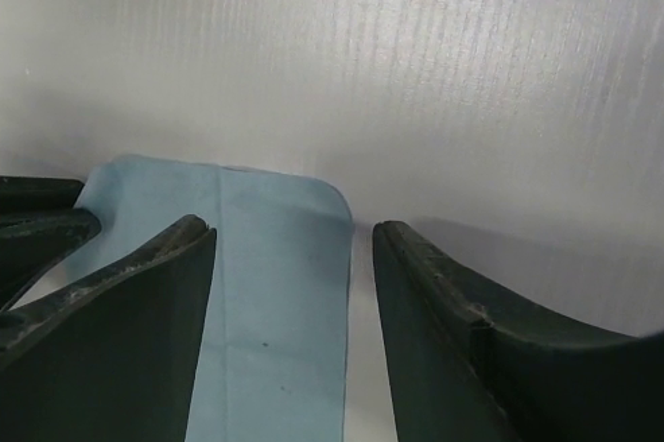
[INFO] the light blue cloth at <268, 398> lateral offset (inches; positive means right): -0.4
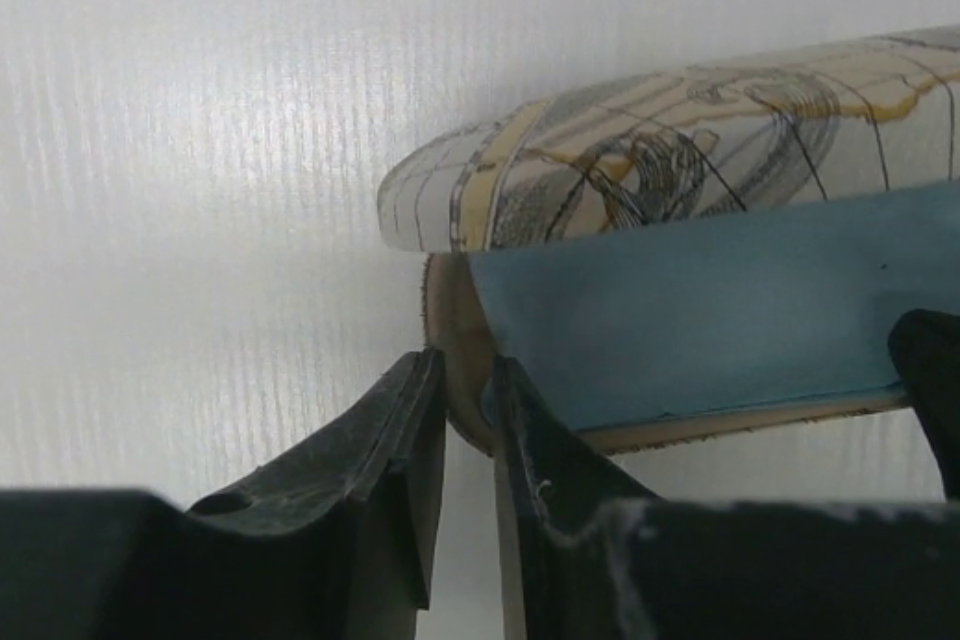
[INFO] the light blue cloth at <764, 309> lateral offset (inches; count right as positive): +2.6
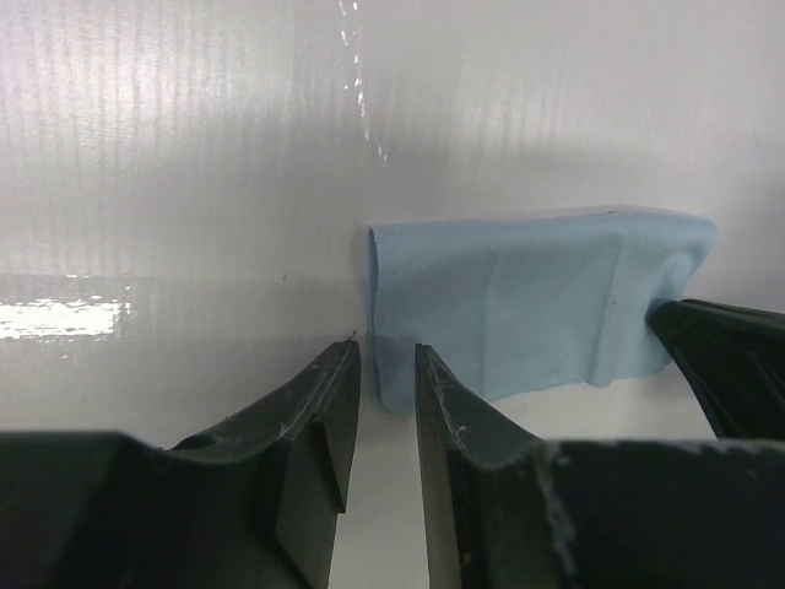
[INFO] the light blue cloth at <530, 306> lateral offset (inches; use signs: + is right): +2.0
